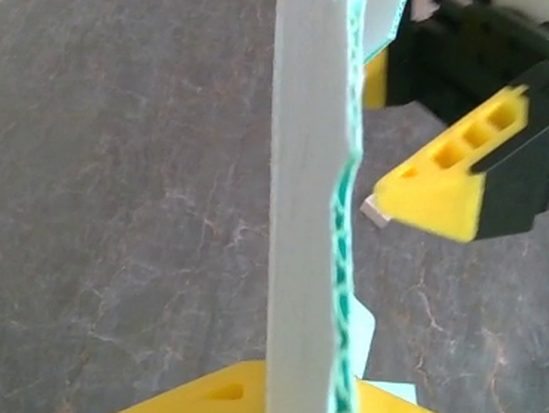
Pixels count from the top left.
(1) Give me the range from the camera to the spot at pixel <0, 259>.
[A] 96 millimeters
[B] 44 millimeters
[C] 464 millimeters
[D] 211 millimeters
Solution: C
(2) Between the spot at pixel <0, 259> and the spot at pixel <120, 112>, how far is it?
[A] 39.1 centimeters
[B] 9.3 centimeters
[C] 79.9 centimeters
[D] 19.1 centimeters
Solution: D
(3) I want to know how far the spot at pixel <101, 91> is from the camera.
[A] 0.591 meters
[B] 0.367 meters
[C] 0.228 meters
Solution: A
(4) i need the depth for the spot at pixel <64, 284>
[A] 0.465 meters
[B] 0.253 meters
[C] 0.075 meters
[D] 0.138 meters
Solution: A
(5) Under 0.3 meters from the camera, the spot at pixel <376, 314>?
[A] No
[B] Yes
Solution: A
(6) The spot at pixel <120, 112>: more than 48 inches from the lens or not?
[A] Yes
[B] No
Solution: B
